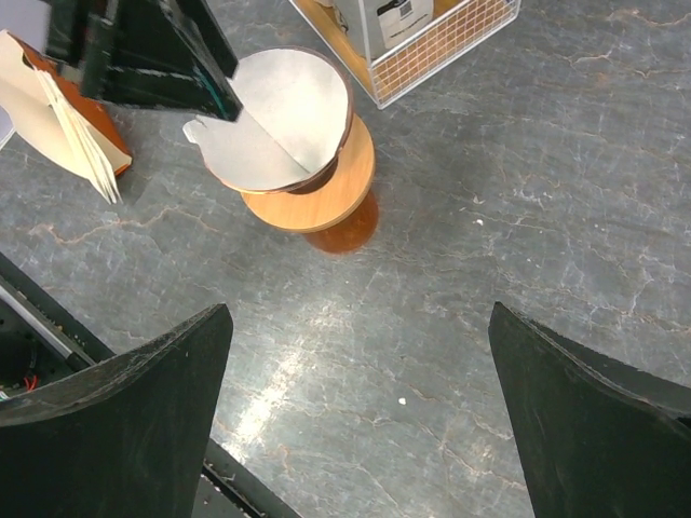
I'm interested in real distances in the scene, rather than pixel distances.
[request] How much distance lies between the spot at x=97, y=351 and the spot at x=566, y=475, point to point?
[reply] Just about 572 mm.
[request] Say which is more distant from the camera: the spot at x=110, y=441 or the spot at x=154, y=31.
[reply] the spot at x=154, y=31
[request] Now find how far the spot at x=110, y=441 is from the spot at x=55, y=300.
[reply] About 589 mm.
